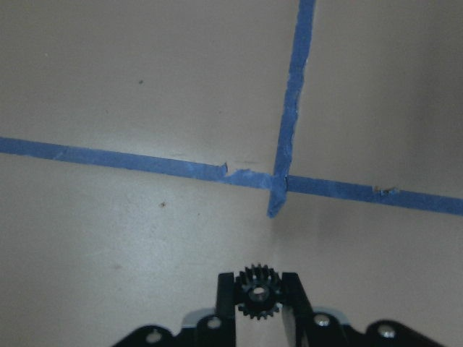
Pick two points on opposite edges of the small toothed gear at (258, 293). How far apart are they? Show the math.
Actual size ≈ 2.1 cm
Opposite edges: (256, 266), (261, 317)
Apparent size = √((261 - 256)² + (317 - 266)²) = 51 px
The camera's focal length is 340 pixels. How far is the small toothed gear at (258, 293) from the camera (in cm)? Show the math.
Depth = focal length · actual size / apparent size = 340 · 2.1 / 51 = 14.0 cm
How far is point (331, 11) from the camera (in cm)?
19.4
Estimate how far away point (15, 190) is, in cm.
22.0
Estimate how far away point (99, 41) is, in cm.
20.6
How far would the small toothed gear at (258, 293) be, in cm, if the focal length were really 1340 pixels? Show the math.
Depth = focal length · actual size / apparent size = 1340 · 2.1 / 51 = 55.2 cm
